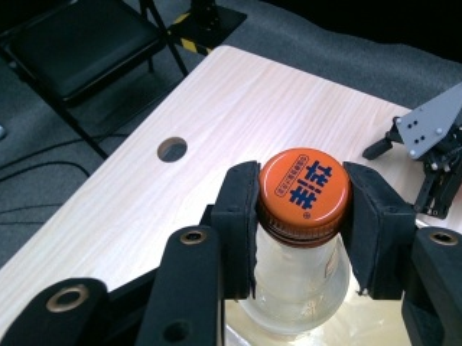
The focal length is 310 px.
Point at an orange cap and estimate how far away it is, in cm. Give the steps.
Pixel: (305, 185)
Endpoints: (304, 149), (304, 245)
Size in the image = 245 - 149 = 96 px
Physical size ≈ 3.0 cm
Depth = focal length · physical size / size in the image = 310 · 3.0 / 96 = 9.7 cm
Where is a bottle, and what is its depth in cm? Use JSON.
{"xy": [302, 268], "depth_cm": 11.2}
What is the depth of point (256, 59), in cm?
59.5
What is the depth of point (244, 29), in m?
1.579
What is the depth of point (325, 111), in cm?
51.9
